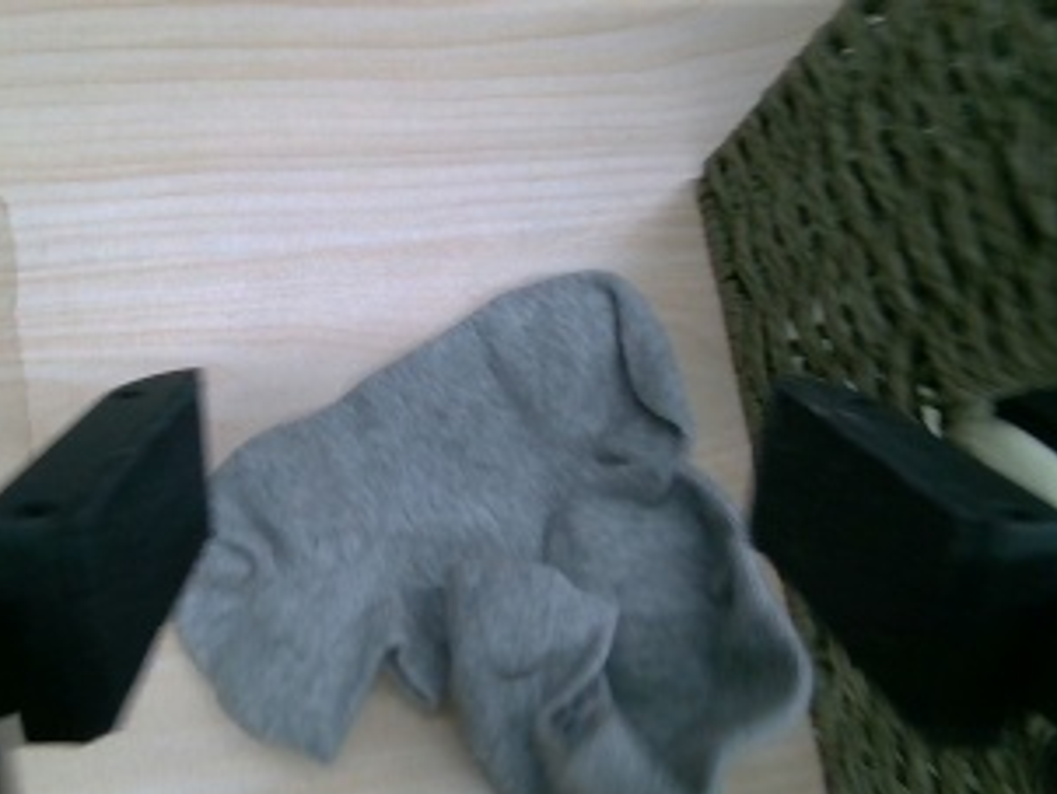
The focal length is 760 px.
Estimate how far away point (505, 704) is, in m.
0.19
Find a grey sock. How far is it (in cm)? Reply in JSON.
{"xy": [477, 533], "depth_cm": 20.2}
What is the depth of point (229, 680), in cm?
19.2
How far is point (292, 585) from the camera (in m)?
0.19
